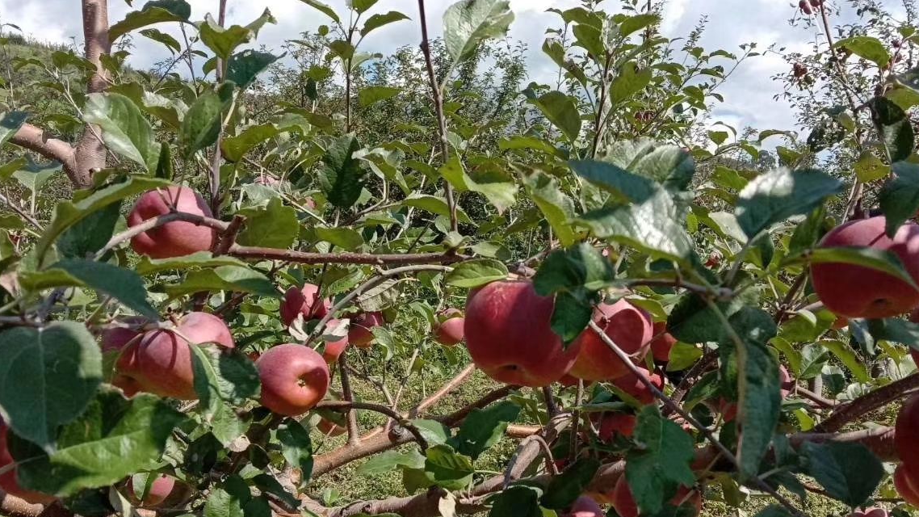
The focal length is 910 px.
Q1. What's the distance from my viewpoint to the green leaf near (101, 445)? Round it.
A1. Looks like 43 cm.

